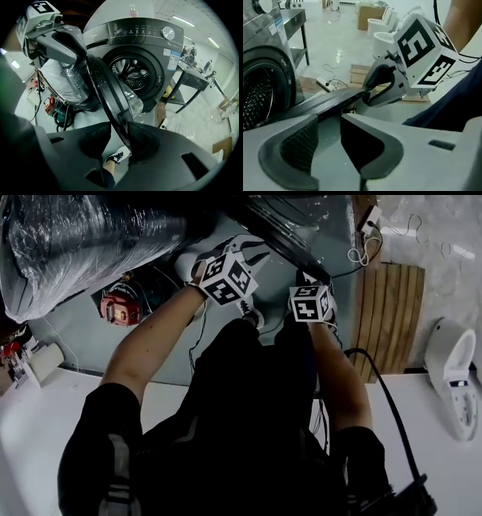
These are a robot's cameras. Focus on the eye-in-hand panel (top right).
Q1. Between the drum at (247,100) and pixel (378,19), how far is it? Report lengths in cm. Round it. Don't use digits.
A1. two hundred eighty-seven centimetres

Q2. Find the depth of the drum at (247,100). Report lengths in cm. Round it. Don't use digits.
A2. thirty-one centimetres

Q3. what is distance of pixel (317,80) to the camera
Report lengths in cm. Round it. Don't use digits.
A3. ninety-two centimetres

